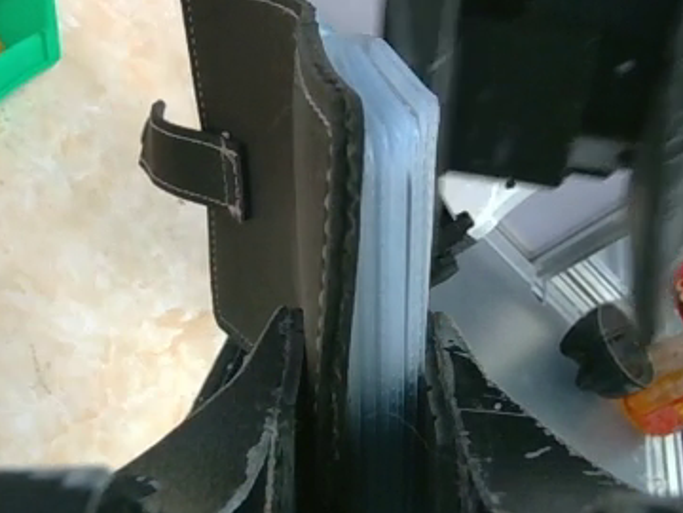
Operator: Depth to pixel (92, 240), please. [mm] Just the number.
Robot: 566
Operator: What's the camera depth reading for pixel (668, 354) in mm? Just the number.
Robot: 901
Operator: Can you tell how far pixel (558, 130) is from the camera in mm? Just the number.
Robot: 237
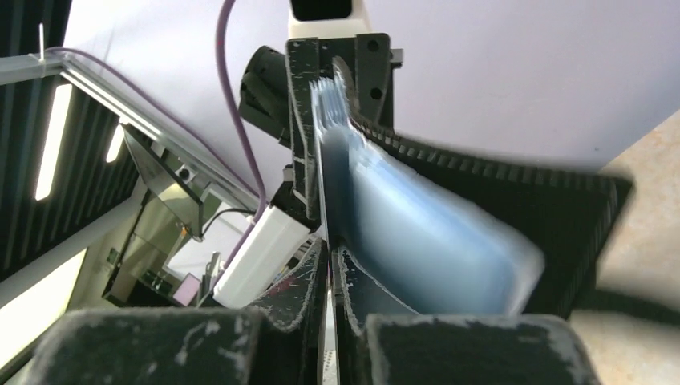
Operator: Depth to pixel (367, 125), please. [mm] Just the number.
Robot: 114
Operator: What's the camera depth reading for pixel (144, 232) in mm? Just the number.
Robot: 4433
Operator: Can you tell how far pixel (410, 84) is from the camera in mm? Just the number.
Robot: 603
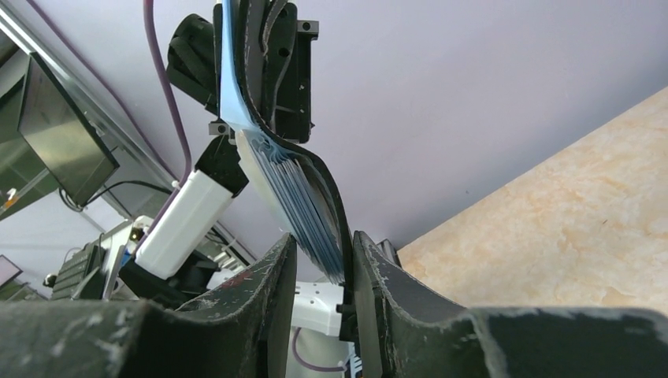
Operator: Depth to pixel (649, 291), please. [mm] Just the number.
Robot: 394
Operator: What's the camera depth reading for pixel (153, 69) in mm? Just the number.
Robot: 644
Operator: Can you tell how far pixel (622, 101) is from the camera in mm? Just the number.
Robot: 683
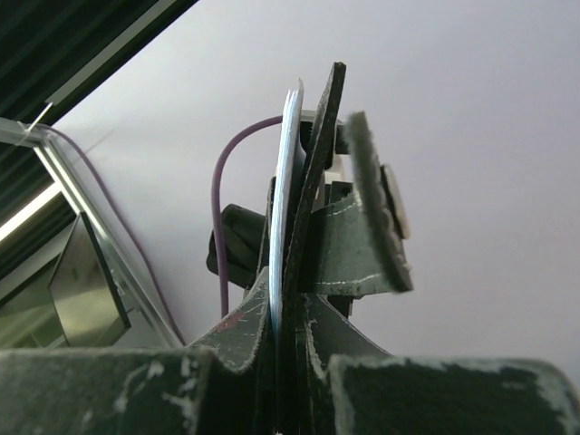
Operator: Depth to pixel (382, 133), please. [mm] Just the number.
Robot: 672
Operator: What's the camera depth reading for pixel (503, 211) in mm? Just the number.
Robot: 635
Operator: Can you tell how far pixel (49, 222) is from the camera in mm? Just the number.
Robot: 3740
